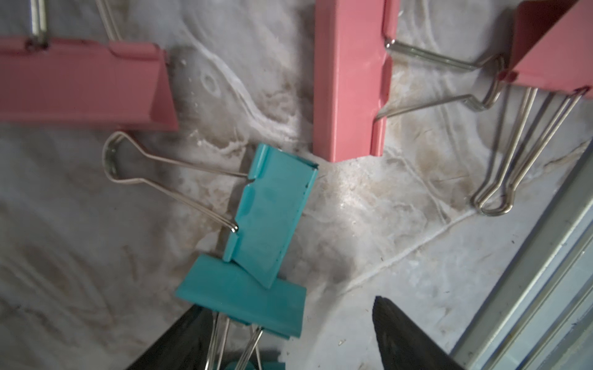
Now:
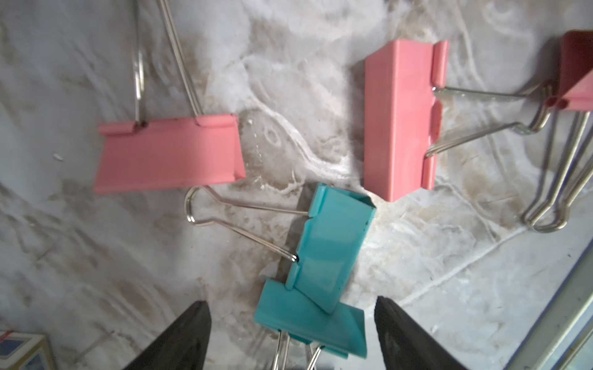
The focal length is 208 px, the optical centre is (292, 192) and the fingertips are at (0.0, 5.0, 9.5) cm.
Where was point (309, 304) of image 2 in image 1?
[248, 279]
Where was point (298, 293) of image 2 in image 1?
[236, 267]
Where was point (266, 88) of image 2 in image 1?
[202, 23]
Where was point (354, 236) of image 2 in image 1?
[295, 202]
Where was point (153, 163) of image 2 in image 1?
[49, 91]
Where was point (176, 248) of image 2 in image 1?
[96, 210]
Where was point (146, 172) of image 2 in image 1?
[40, 101]
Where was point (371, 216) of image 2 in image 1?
[312, 179]
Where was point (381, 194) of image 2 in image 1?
[326, 156]
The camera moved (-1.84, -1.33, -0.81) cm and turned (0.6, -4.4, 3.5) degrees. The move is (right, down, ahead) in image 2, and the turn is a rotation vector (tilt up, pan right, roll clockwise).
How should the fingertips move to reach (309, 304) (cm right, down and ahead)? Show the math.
In image 1: (248, 279)
Lens distortion: small
With the camera's turn undone = (248, 279) rotated by (-0.6, 4.4, -3.5) degrees = (270, 283)
Shift in x = 270 - 309 = -39 px
Pixels from centre = 270 - 292 = -22 px
Depth = (focal length * move right - pixels from centre * move ahead) / shift = (208 * (-1.84) - (-22) * (-0.81)) / (-39) = (-382.72 - 17.82) / (-39) = -400.54 / (-39) = 10.3 cm
Right of the camera ≈ 0.8 cm
Down from the camera ≈ 5.2 cm
Offset = (right, down, depth) - fingertips = (0.8, 5.2, 10.3) - (0.0, 5.0, 9.5) = (0.8, 0.2, 0.8) cm
Between the fingers? maybe
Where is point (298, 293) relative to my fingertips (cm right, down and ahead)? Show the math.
In image 1: (236, 267)
Lens distortion: small
With the camera's turn undone = (236, 267) rotated by (-0.6, 4.4, -3.5) degrees = (257, 271)
Shift in x = 257 - 298 = -41 px
Pixels from centre = 257 - 292 = -35 px
Depth = (focal length * move right - pixels from centre * move ahead) / shift = (208 * (-1.84) - (-35) * (-0.81)) / (-41) = (-382.72 - 28.35) / (-41) = -411.07 / (-41) = 10.0 cm
Right of the camera ≈ 0.3 cm
Down from the camera ≈ 4.6 cm
Offset = (right, down, depth) - fingertips = (0.3, 4.6, 10.0) - (0.0, 5.0, 9.5) = (0.3, -0.4, 0.5) cm
Between the fingers? maybe
